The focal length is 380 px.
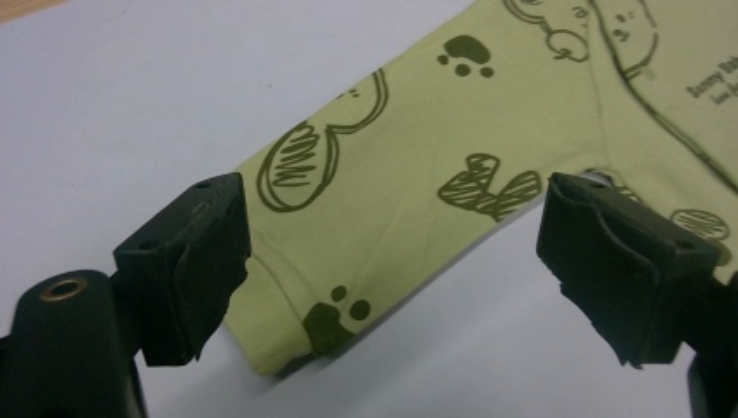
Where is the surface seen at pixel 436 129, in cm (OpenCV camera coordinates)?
(3.1, -3.7, 17.6)

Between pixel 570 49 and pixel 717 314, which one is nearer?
pixel 717 314

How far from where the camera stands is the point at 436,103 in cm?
18.1

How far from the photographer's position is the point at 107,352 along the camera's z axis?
5.3cm

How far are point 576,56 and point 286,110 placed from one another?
0.146m

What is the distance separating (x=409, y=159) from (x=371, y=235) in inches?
1.57

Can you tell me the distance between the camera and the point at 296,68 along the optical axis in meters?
0.187

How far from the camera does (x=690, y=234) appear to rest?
0.229ft

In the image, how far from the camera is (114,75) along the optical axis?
0.183 m

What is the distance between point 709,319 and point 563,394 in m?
0.088

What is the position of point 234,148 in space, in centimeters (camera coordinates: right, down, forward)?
(-6.1, -2.7, 17.0)

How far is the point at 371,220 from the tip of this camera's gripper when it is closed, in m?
0.052

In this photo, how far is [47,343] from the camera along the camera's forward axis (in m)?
0.054

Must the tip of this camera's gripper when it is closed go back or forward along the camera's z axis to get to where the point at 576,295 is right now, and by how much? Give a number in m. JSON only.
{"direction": "back", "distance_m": 0.019}

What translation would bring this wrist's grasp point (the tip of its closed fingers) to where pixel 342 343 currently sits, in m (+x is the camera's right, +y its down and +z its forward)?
(-0.015, 0.054, 0.030)

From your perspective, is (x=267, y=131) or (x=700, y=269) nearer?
(x=700, y=269)

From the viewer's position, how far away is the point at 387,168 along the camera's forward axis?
168 millimetres

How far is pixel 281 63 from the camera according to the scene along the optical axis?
188 mm

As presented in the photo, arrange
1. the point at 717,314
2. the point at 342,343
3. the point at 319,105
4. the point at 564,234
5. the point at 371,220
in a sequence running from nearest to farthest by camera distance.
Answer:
the point at 717,314 < the point at 564,234 < the point at 342,343 < the point at 371,220 < the point at 319,105

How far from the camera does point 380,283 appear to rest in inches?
5.86

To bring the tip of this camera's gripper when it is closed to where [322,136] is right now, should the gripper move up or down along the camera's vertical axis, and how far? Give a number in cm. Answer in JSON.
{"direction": "up", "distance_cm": 2.8}

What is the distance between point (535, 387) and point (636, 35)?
0.178m

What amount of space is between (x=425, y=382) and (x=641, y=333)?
8.3 cm

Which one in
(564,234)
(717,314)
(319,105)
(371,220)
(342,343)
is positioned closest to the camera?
(717,314)

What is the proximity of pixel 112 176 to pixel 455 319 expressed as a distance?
0.157 metres

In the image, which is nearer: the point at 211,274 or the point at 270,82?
the point at 211,274

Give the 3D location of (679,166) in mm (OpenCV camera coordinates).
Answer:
(139, -19, 167)
